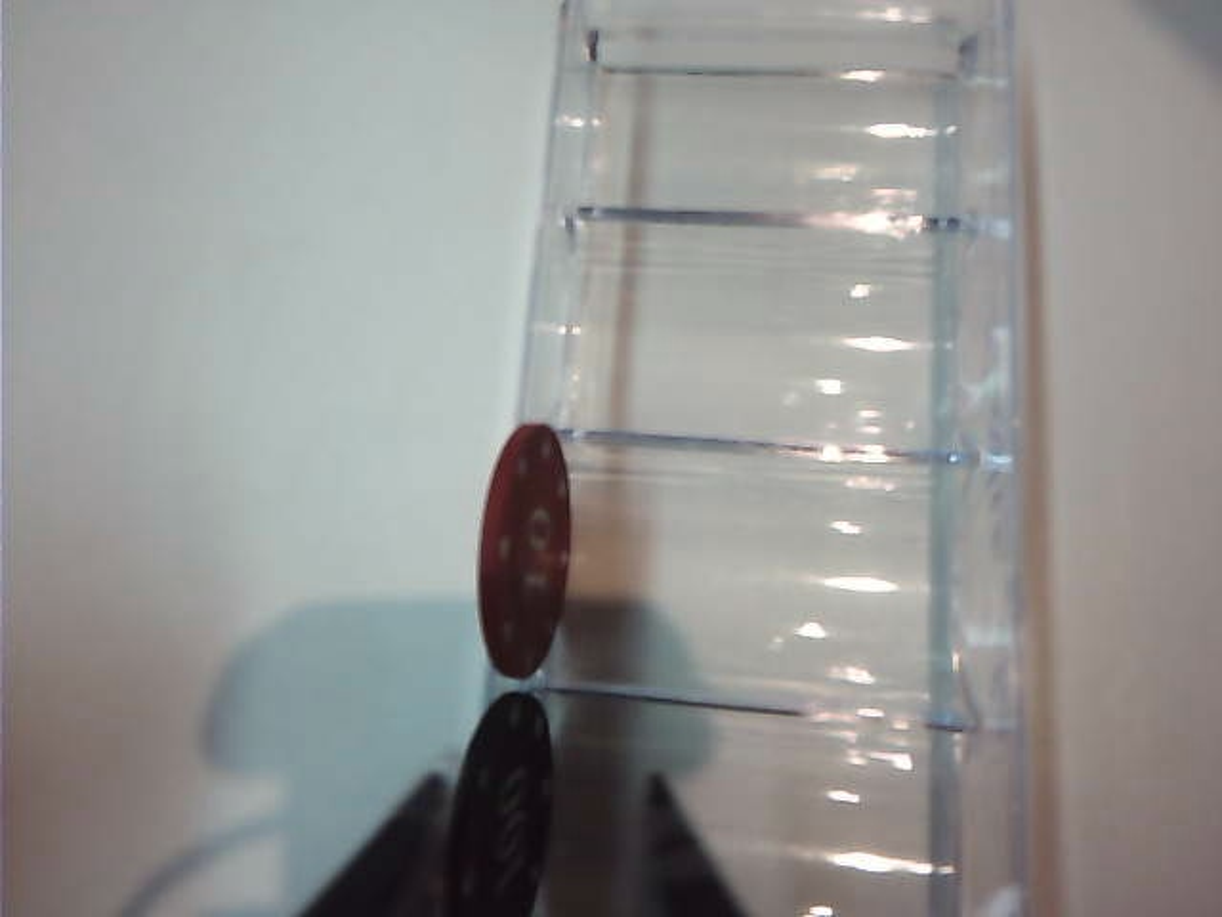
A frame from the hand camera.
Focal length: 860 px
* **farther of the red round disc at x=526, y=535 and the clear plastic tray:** The clear plastic tray.
